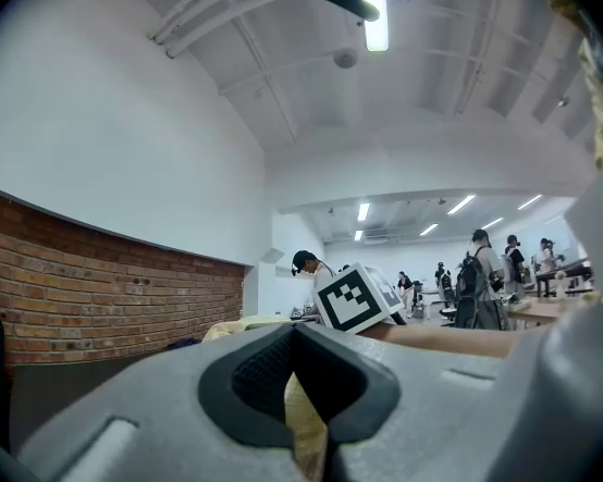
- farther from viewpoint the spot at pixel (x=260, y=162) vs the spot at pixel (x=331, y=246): spot at pixel (x=331, y=246)
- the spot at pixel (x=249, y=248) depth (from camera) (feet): 5.6
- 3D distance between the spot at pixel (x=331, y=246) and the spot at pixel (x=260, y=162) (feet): 13.8
